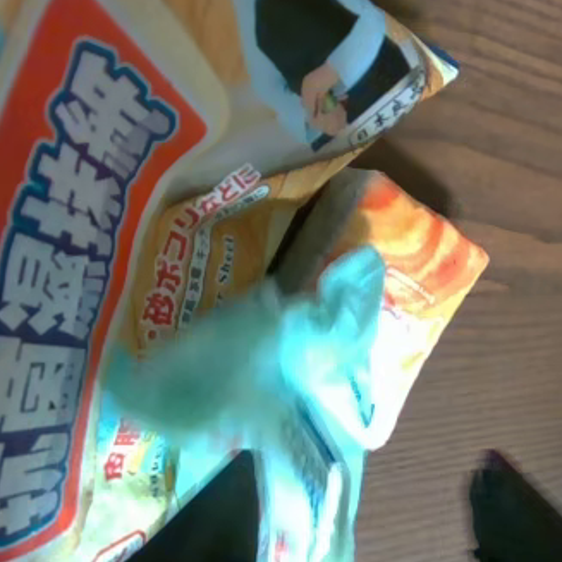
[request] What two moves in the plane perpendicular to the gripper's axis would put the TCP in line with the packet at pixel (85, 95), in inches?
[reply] 1.6in left / 2.4in up
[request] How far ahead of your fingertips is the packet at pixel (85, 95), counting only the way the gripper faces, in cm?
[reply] 1.5cm
